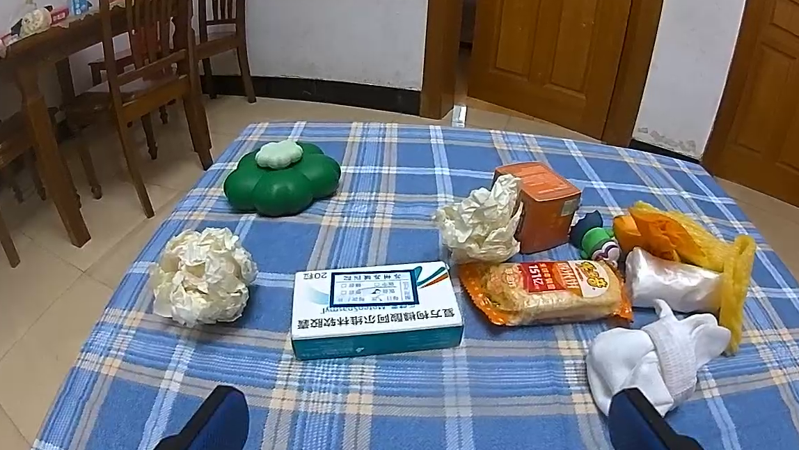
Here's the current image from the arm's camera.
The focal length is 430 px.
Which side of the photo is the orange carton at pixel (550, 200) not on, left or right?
left
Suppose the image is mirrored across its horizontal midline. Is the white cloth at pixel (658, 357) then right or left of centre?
right
